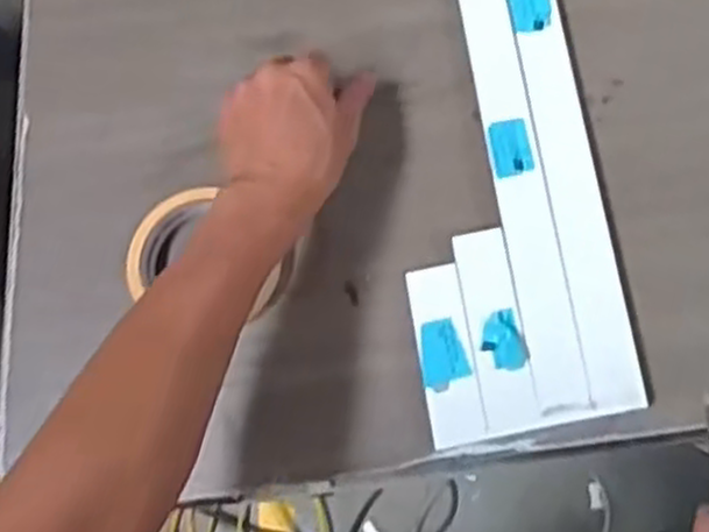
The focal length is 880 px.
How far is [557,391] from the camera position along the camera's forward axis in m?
0.551

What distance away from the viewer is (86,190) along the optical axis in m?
0.672

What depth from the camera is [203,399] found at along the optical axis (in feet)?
1.605

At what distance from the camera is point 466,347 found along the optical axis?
0.572m

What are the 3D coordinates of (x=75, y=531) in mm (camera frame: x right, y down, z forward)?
(-112, 108, 410)

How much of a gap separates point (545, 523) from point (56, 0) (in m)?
1.058

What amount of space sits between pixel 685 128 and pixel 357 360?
282 mm

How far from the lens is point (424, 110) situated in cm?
63.1

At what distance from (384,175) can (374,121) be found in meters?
0.043

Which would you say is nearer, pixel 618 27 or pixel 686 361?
pixel 686 361

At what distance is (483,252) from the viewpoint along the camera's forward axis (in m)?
0.582

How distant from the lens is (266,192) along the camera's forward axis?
0.522 meters

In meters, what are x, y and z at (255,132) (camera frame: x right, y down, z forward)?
(-0.058, -0.084, 0.555)

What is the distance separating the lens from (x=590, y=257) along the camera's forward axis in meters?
0.569

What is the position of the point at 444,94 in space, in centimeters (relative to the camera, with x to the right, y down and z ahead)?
(6.7, -12.5, 62.9)

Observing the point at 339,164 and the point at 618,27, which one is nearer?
the point at 339,164

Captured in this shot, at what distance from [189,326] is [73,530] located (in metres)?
0.108

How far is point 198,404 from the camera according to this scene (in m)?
0.485

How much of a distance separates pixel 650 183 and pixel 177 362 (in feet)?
1.105

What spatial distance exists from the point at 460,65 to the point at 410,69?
0.038 m
